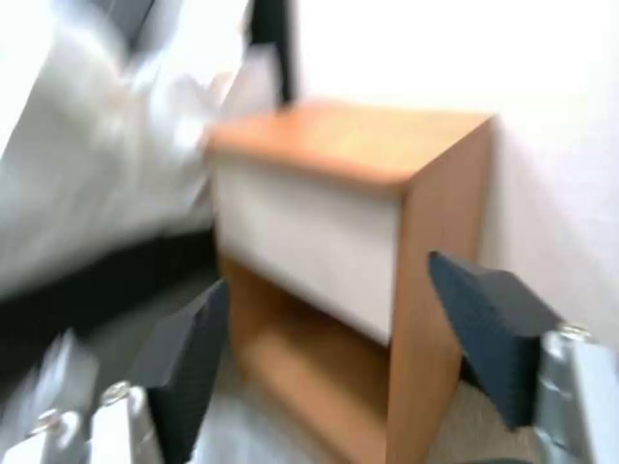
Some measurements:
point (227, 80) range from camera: 677 millimetres
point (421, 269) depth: 375 millimetres
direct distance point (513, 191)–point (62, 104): 657 millimetres
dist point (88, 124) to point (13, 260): 162 millimetres
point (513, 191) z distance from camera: 528 millimetres
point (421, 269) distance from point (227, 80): 518 millimetres
